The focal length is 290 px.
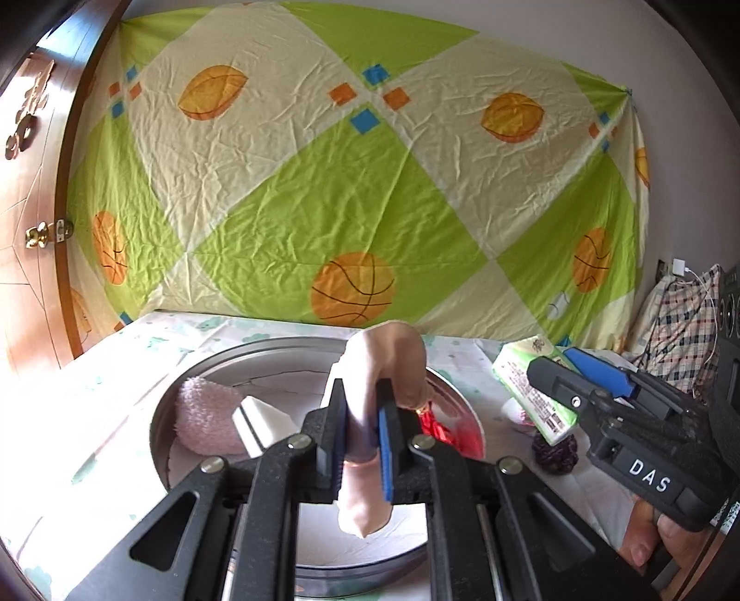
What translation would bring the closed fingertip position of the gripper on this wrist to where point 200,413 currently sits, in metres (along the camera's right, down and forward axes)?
(-0.133, 0.046, 0.064)

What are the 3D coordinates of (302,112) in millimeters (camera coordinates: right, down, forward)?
(-97, -333, 367)

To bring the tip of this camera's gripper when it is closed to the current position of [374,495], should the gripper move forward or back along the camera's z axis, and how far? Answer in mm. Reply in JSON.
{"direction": "back", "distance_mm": 27}

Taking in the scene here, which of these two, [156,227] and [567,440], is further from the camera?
[156,227]

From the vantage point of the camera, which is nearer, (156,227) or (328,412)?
(328,412)

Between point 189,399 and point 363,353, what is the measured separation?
185 mm

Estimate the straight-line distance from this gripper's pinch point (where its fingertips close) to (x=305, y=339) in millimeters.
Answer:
207

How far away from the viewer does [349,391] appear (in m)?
0.10

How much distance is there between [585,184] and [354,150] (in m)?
0.49

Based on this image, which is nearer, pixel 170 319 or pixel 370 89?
pixel 370 89

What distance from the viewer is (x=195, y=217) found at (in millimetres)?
420

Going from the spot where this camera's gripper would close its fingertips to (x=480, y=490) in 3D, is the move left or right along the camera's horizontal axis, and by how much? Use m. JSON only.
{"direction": "right", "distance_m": 0.034}

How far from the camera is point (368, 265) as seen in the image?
468mm

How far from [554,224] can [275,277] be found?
552 mm

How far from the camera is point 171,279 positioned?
46.1cm

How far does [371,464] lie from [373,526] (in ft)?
0.10

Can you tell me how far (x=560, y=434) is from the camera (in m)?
0.12

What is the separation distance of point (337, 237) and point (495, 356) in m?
0.35

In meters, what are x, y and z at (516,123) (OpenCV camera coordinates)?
(0.288, -0.358, 0.375)

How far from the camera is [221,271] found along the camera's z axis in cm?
46.1

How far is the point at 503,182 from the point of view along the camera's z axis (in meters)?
0.42

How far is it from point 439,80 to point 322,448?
1.787ft

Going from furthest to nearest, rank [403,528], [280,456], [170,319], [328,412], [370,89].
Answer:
[170,319]
[370,89]
[403,528]
[328,412]
[280,456]

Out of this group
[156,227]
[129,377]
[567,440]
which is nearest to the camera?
[567,440]

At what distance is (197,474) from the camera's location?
6.1 cm

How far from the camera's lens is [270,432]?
188 mm

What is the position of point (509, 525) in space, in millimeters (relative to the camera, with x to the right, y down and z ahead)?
(36, 50, 47)
